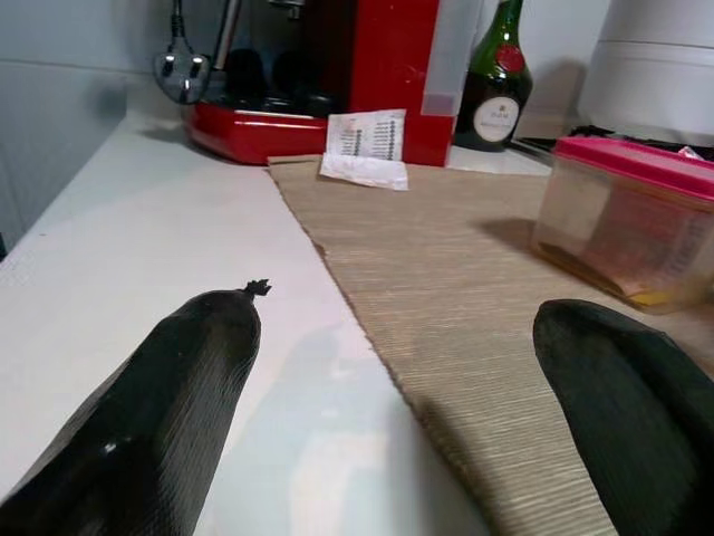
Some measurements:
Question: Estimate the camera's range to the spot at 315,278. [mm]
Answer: Roughly 216 millimeters

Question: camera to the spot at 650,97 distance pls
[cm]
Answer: Roughly 49.4 centimeters

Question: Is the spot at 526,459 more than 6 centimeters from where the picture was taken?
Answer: Yes

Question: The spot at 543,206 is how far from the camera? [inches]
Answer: Roughly 10.4 inches

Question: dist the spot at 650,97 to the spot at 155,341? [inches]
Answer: Roughly 22.9 inches

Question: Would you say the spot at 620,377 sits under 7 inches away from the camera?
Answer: Yes

